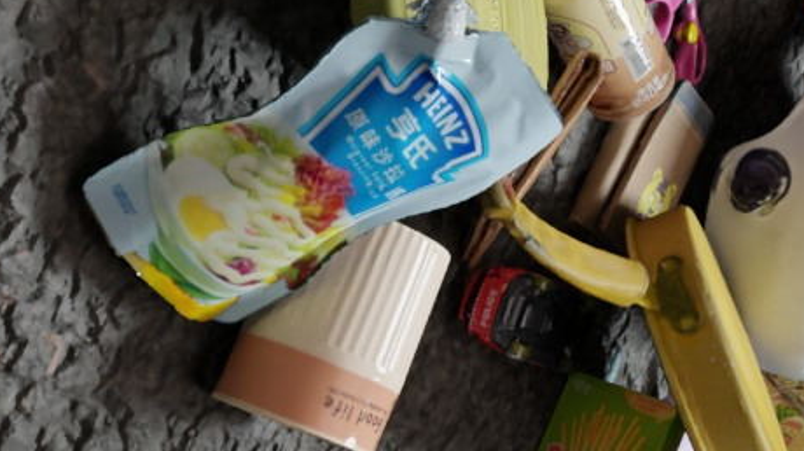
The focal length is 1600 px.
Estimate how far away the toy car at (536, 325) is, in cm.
94.0
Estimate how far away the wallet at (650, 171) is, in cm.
102.1
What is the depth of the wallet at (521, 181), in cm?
88.4
